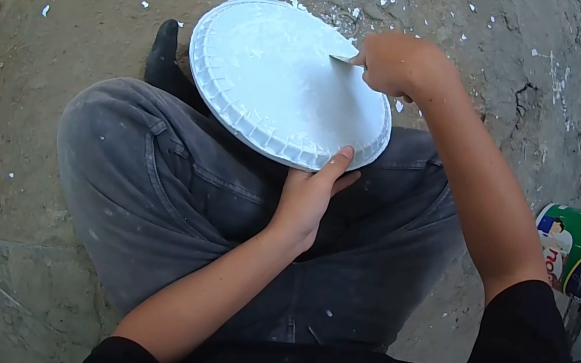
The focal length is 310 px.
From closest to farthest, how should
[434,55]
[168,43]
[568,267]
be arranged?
[434,55] < [168,43] < [568,267]

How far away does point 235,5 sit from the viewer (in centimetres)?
39.1

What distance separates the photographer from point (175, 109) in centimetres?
31.0

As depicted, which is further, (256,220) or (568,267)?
(568,267)

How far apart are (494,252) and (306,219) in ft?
0.637

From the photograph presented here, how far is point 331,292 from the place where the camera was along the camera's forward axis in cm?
37.3

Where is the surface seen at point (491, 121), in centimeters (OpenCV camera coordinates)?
(48.6, -13.4, 61.9)

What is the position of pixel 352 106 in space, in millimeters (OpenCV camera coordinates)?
(84, -101, 405)

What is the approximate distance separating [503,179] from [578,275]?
0.753 m

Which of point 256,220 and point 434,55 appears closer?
point 434,55

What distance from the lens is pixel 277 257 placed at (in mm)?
317

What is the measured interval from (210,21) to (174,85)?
0.098 meters

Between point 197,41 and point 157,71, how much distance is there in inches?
2.70

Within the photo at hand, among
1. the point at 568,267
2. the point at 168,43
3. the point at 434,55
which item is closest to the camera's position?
the point at 434,55

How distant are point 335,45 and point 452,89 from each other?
280 millimetres

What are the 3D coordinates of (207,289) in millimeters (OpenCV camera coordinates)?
(-85, 111, 292)

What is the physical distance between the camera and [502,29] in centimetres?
60.3

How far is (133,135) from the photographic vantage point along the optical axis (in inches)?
10.29

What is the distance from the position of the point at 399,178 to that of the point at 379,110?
110mm

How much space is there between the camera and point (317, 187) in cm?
31.6

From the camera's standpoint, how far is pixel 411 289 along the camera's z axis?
40.3 centimetres

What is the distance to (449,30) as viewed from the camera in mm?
578
